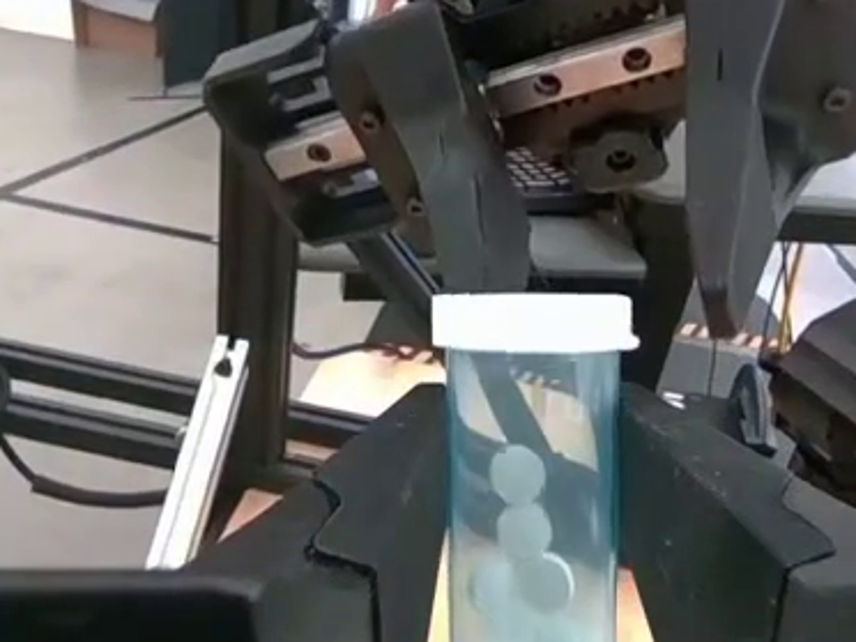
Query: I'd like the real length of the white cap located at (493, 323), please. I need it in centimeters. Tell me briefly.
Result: I'd guess 2.5 cm.
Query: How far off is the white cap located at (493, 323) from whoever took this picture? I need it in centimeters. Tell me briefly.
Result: It's roughly 9.4 cm from the lens.
